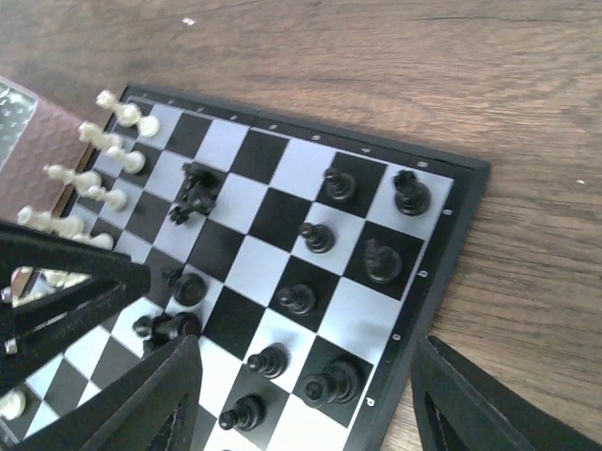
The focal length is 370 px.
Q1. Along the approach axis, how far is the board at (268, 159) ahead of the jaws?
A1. 14.9 cm.

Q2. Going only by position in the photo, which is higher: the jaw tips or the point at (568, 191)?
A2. The point at (568, 191).

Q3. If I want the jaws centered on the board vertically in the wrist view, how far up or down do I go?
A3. Up by 1.3 cm.

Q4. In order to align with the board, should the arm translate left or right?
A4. Left.

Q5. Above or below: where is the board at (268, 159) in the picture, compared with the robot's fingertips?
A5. Above.

